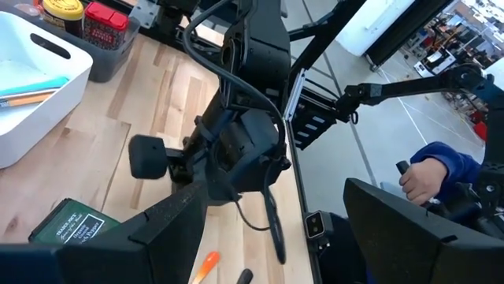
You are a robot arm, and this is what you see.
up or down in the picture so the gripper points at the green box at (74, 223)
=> down
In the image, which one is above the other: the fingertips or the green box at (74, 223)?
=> the fingertips
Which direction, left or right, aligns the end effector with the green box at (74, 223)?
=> left
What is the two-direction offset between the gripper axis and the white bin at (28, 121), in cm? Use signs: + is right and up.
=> [-28.1, -2.2]
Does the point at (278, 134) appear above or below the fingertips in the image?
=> above
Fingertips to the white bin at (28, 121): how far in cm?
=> 34.4
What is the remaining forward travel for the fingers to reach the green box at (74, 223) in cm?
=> 15.2
